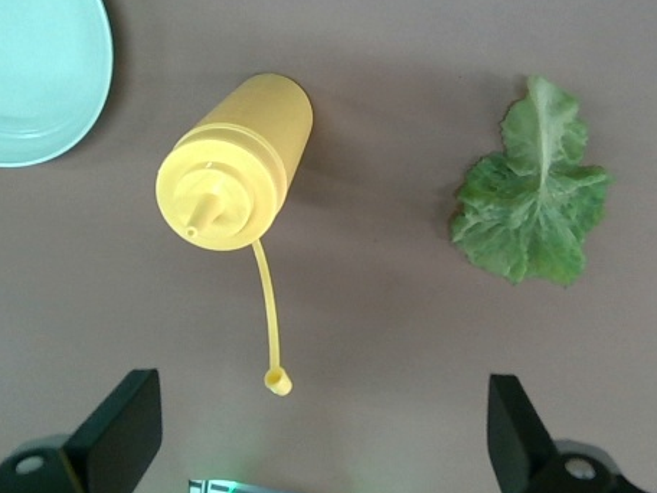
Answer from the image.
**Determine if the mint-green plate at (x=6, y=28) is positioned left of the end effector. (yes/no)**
yes

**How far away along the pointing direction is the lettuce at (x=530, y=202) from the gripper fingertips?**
about 26.4 cm

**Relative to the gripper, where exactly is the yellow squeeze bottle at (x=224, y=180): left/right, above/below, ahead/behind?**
5.6 cm left, 4.8 cm up and 10.9 cm forward

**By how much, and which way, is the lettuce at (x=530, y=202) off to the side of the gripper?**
13.9 cm right

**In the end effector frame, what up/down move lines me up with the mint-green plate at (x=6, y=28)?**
14.5 cm up

